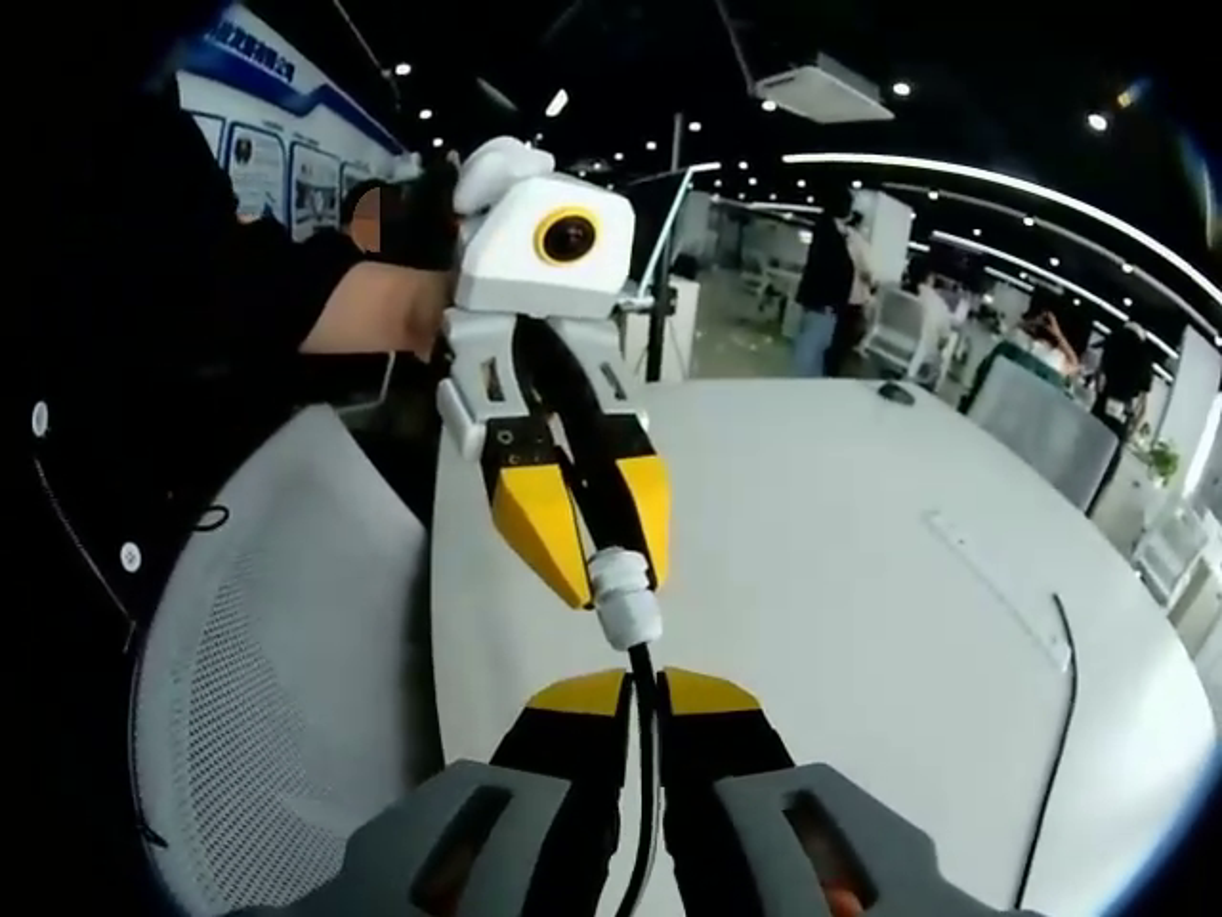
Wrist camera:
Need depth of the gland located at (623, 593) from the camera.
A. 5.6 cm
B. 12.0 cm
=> B
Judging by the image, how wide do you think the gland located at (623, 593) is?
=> 1.8 cm.
